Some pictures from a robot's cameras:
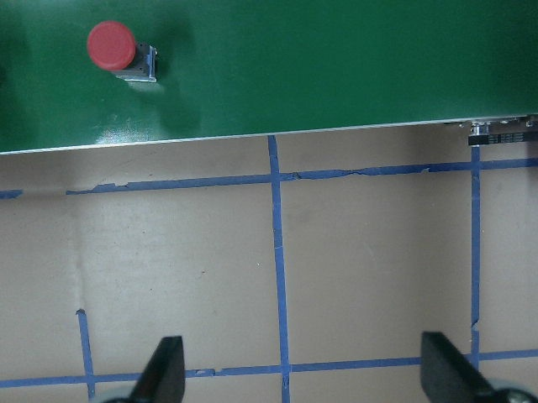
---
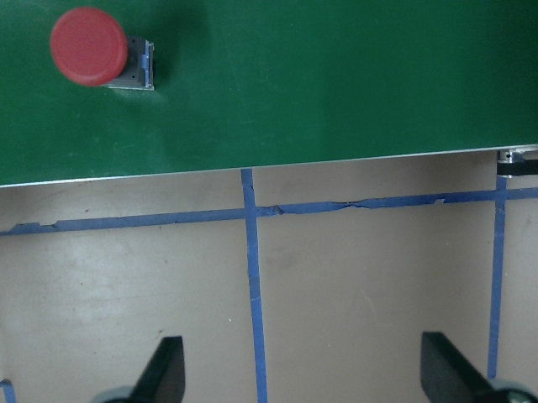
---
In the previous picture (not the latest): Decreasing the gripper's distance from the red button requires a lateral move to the left.
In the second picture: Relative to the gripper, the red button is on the left.
